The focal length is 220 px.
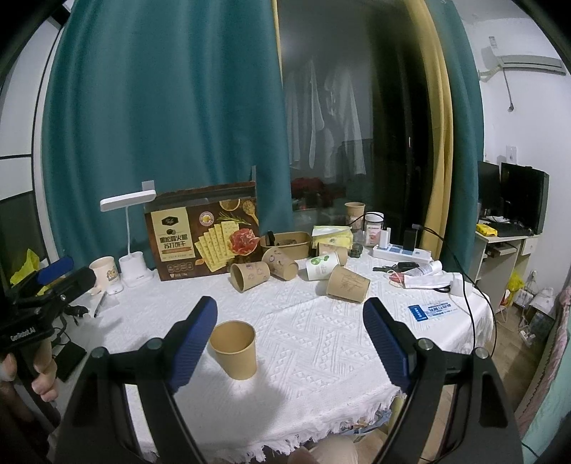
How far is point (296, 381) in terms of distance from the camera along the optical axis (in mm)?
292

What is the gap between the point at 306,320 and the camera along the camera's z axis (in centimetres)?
43.4

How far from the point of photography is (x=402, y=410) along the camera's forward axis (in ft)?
0.146

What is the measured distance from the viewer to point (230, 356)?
263 millimetres

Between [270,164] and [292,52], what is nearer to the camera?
[270,164]

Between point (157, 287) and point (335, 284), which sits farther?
point (157, 287)

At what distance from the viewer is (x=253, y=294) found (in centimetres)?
54.0

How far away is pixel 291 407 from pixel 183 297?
0.406 m

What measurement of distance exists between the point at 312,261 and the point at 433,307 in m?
0.330

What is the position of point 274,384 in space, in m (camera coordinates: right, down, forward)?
(-0.023, 0.227, 0.288)

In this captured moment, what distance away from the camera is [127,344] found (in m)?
0.332

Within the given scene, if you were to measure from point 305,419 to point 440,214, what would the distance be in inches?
41.74

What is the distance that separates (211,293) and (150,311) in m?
0.176

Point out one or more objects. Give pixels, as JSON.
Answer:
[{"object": "clear jar", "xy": [374, 227]}]

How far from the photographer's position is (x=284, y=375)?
30.4 cm

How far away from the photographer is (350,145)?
1.363 metres

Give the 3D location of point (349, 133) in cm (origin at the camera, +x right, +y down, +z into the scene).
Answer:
(41.2, -71.8, 133.1)

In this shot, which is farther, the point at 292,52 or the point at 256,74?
the point at 292,52
